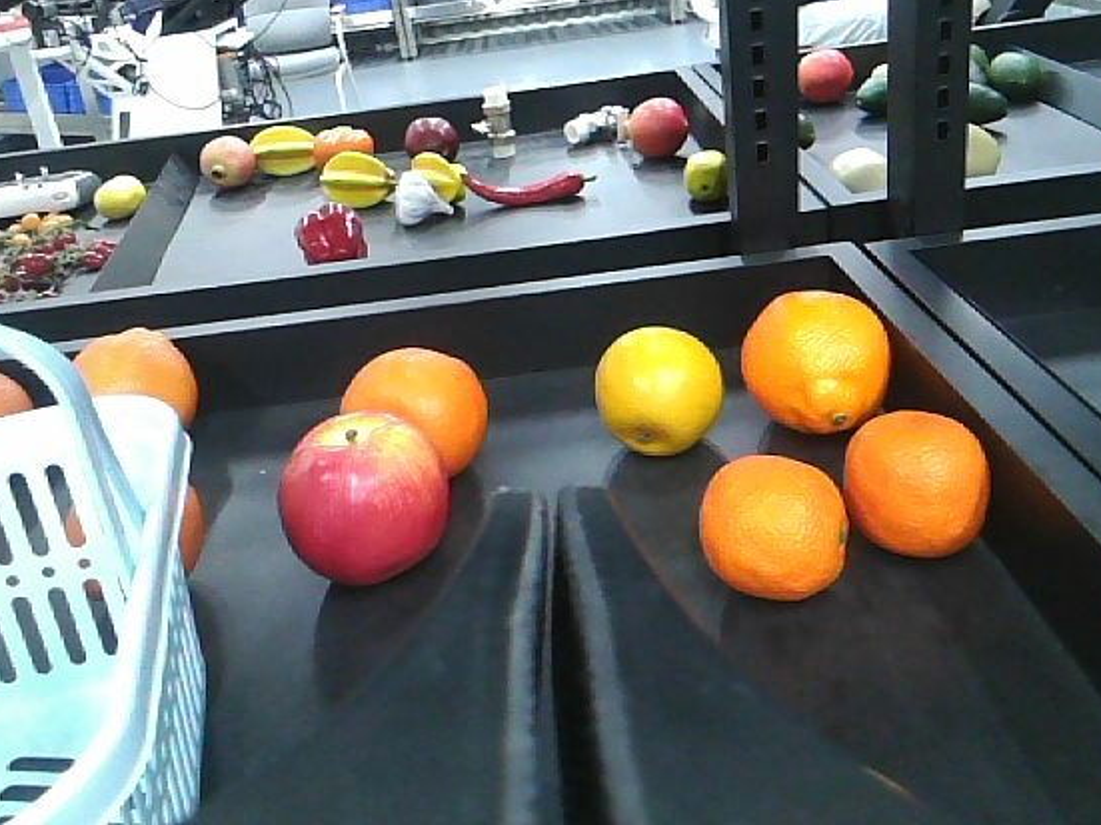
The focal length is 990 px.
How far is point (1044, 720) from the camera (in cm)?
42.5
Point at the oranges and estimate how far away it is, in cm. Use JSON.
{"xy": [774, 526], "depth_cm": 48.0}
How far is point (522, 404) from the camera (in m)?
0.752
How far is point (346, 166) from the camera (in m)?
1.272
